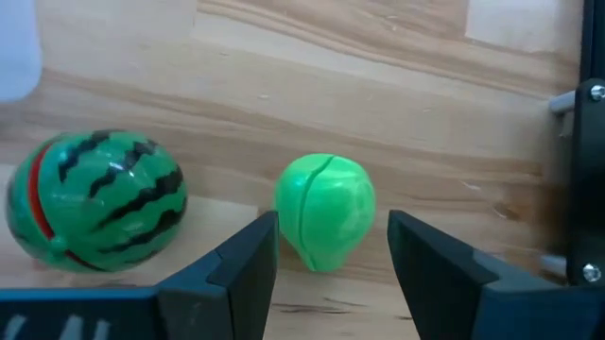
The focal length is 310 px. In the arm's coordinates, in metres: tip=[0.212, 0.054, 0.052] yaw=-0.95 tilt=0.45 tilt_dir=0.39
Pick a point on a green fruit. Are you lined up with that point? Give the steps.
Green fruit: at (326, 212)
Spot straight below the gripper: (324, 219)
Offset right in the picture ≈ 0.001 m
Offset up in the picture ≈ 0.003 m
Picture right, in the arm's axes = (cos(yaw), sin(yaw)) = (cos(-0.95), sin(-0.95)) = (0.582, -0.813)
Picture up, in the arm's axes = (-sin(yaw), cos(yaw)) = (0.813, 0.582)
Move = offset right · picture right + offset up · picture up = 0.001 · (0.582, -0.813) + 0.003 · (0.813, 0.582) = (0.003, 0.001) m
Goal = tip + move = (0.212, 0.054) + (0.003, 0.001) = (0.215, 0.055) m
Distance to move = √(0.003² + 0.001²) = 0.003 m
Lined up (within 0.02 m)? 0.003 < 0.02, so yes
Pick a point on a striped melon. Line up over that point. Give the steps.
Striped melon: at (95, 200)
Spot straight below the gripper: (324, 219)
Offset right in the picture ≈ -0.090 m
Offset up in the picture ≈ 0.008 m
Picture right, in the arm's axes = (cos(yaw), sin(yaw)) = (cos(-0.95), sin(-0.95)) = (0.582, -0.813)
Picture up, in the arm's axes = (-sin(yaw), cos(yaw)) = (0.813, 0.582)
Move = offset right · picture right + offset up · picture up = -0.090 · (0.582, -0.813) + 0.008 · (0.813, 0.582) = (-0.046, 0.078) m
Goal = tip + move = (0.212, 0.054) + (-0.046, 0.078) = (0.166, 0.132) m
Distance to move = √((-0.046)² + 0.078²) = 0.091 m
Lined up before the move (within 0.02 m)? 0.091 ≥ 0.02, so no
